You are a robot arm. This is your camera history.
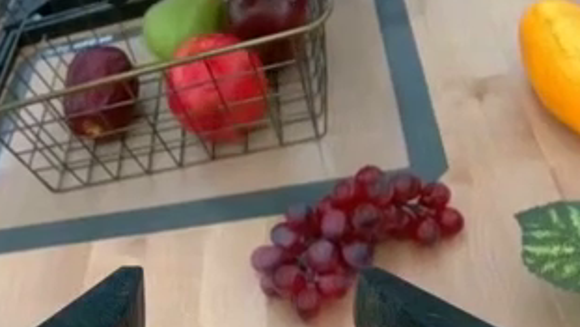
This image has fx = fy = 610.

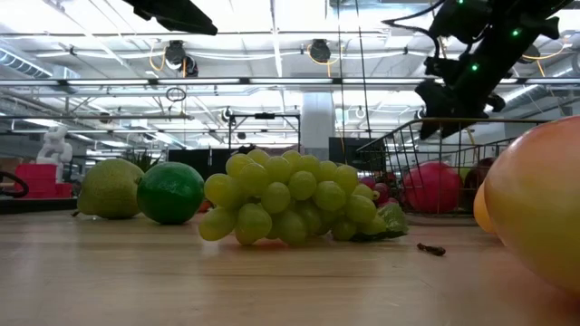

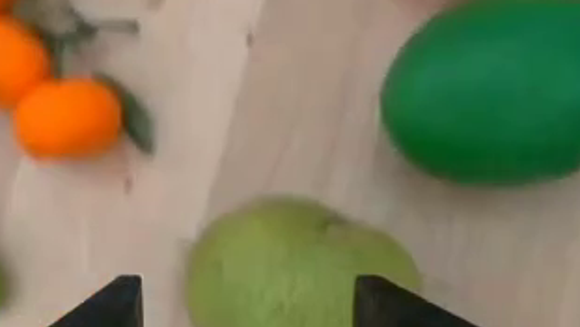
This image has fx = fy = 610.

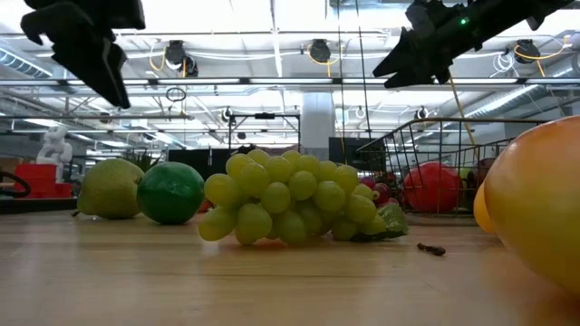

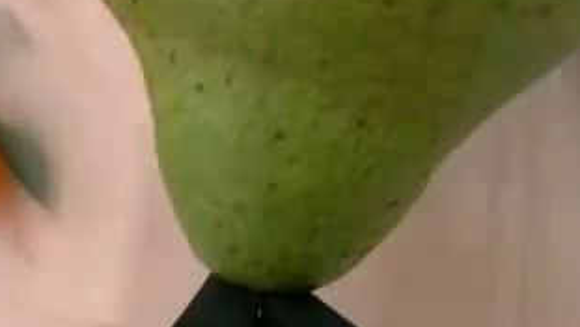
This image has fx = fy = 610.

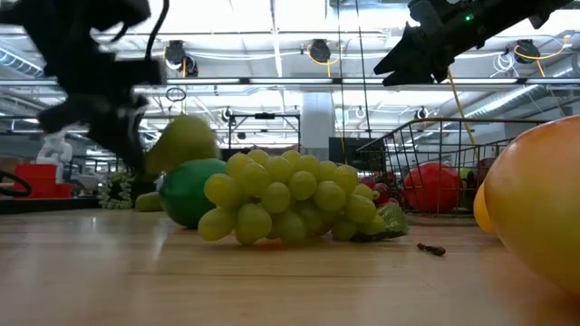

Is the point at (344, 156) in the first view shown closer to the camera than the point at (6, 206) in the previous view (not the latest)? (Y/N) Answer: N
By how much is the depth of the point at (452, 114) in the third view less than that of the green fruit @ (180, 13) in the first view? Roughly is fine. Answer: 324 millimetres
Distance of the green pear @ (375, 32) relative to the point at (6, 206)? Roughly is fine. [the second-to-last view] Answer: approx. 158 millimetres
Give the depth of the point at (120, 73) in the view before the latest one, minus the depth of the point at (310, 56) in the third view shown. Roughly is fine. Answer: -86 millimetres
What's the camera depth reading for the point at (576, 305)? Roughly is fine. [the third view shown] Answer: approx. 242 millimetres
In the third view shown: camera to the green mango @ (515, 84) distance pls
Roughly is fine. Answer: approx. 200 millimetres
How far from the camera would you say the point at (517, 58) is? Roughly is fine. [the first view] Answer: approx. 497 millimetres
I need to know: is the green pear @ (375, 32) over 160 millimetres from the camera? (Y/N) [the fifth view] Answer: N
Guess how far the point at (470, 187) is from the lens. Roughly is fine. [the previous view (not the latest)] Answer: approx. 160 millimetres
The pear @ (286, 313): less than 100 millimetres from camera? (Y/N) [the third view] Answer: N
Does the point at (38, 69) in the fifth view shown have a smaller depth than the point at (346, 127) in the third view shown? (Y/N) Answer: Y
